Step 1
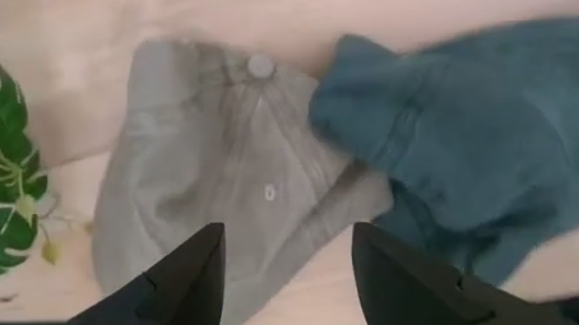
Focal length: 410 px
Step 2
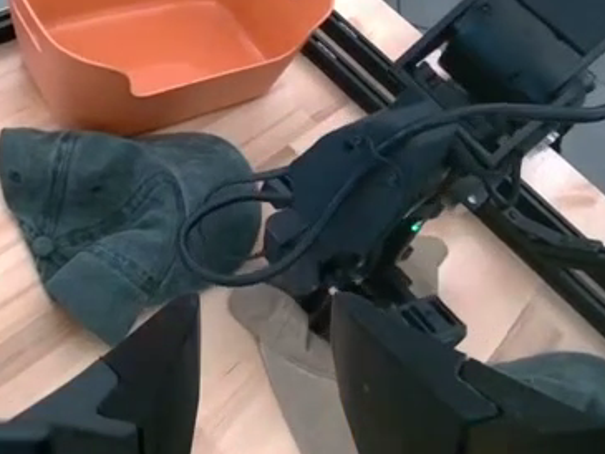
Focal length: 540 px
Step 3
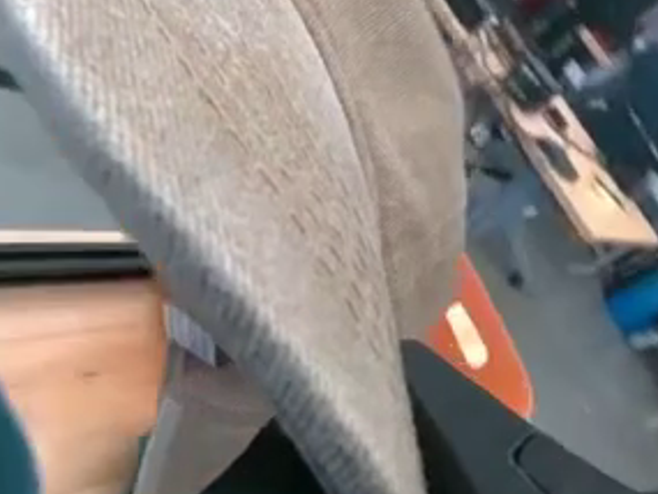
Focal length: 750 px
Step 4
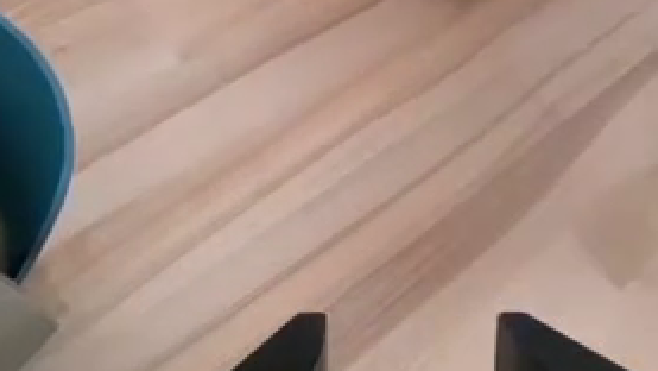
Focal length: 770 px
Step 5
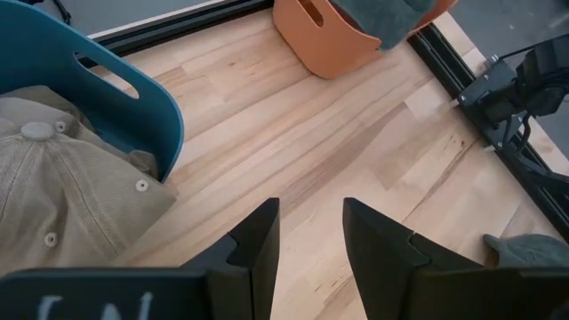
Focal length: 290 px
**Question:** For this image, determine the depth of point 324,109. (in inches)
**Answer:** 17.0

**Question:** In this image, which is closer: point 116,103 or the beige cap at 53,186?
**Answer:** beige cap at 53,186

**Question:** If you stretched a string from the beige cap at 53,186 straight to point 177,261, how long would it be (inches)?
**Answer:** 5.9

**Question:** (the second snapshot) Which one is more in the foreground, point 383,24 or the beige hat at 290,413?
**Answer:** beige hat at 290,413

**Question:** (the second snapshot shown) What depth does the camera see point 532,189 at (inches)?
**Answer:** 25.1

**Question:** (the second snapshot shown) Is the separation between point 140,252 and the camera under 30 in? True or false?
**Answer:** true

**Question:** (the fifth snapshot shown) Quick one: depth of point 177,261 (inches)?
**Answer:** 11.7

